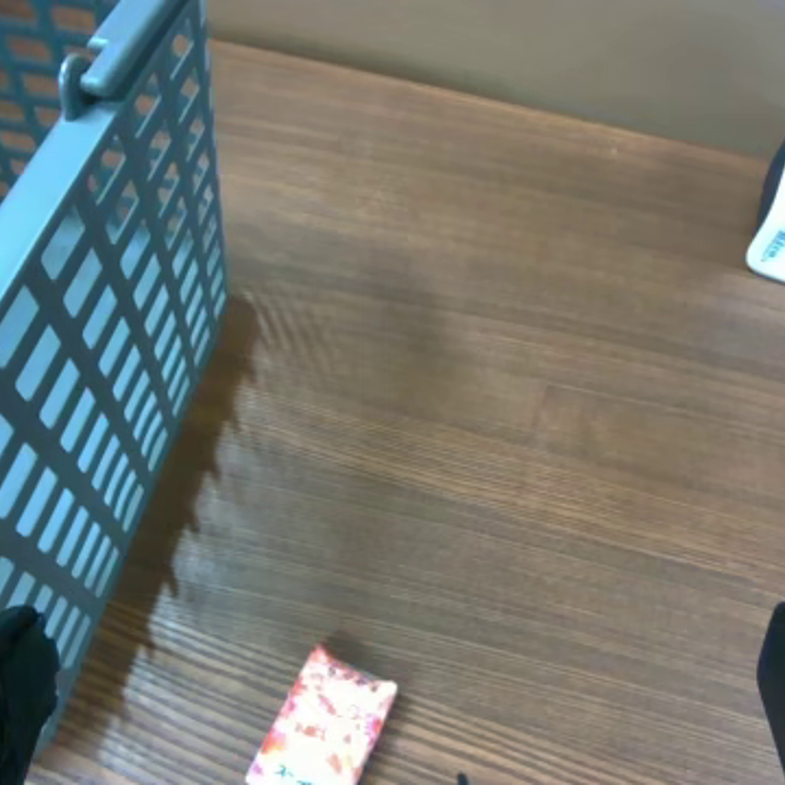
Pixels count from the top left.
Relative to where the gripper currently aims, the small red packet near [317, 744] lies two inches to the left and nine inches down.
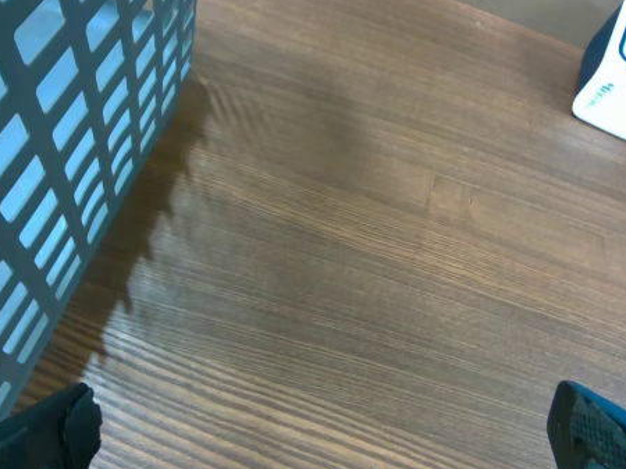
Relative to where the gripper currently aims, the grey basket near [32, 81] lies four inches to the left and two inches up.
